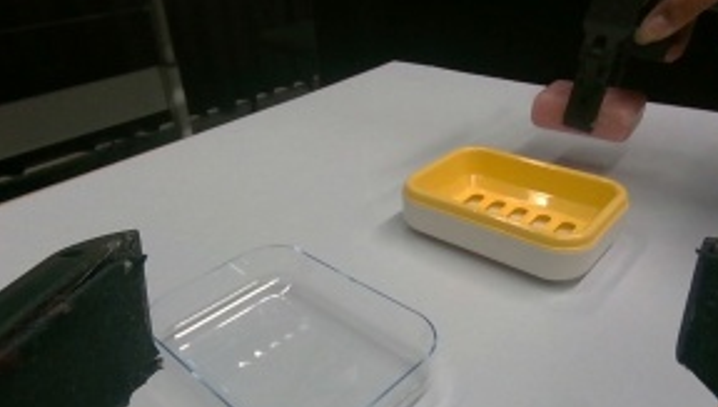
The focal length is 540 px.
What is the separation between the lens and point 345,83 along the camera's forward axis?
0.714m

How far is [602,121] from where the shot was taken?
40.2 cm

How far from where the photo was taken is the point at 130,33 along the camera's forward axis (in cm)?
207.3

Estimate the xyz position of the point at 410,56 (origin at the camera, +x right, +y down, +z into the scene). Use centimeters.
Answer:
(10.5, -29.9, 112.2)

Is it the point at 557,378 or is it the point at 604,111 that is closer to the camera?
the point at 557,378

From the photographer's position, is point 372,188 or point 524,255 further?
point 372,188

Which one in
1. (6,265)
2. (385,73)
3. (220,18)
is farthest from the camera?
(220,18)

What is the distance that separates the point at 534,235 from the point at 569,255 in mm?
22

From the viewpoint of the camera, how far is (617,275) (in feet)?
1.061

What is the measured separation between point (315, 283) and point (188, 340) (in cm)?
7.9

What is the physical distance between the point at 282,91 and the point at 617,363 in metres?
2.600

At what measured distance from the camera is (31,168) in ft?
6.816

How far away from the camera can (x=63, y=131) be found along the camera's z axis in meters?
1.765

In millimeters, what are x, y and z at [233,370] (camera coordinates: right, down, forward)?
(-64, 85, 270)

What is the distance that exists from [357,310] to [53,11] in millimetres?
1997

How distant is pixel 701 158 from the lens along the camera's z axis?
46.2 centimetres

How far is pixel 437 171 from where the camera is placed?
1.279 feet

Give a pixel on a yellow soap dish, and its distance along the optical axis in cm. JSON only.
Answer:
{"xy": [514, 201], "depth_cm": 39.2}
